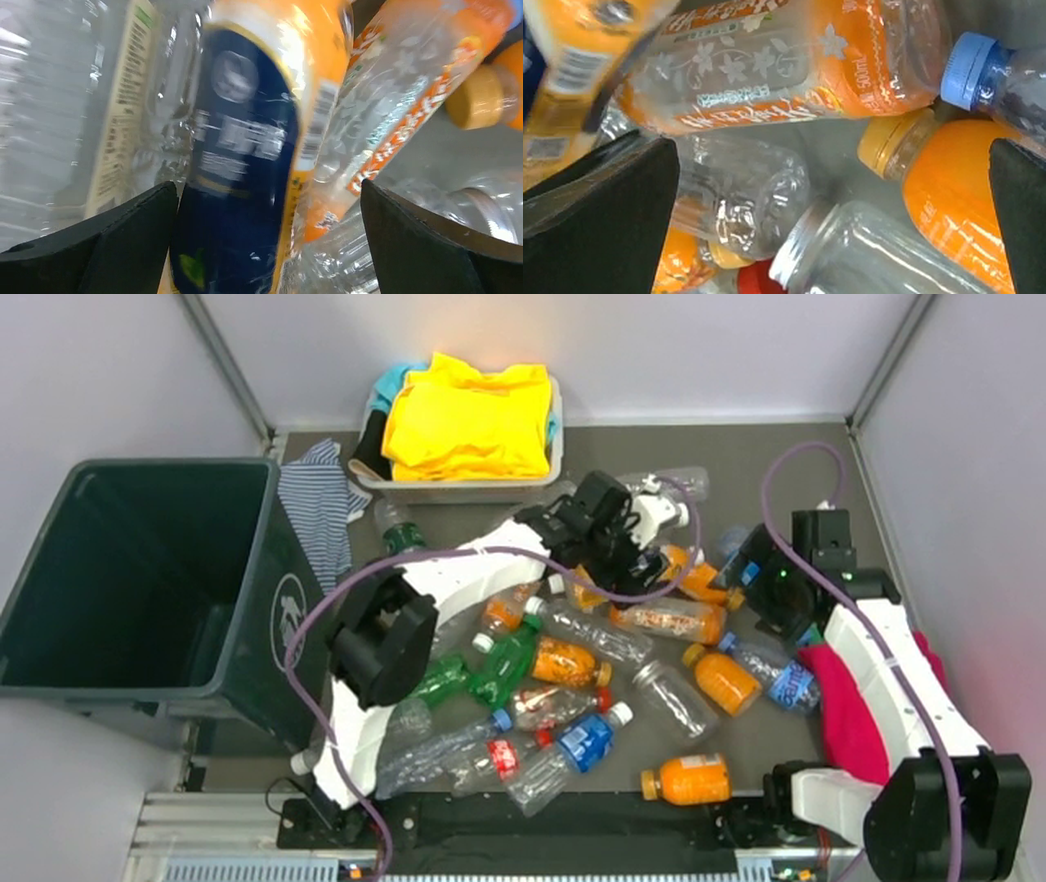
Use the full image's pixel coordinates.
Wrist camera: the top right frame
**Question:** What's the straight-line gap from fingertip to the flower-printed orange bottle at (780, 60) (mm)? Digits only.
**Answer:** 77

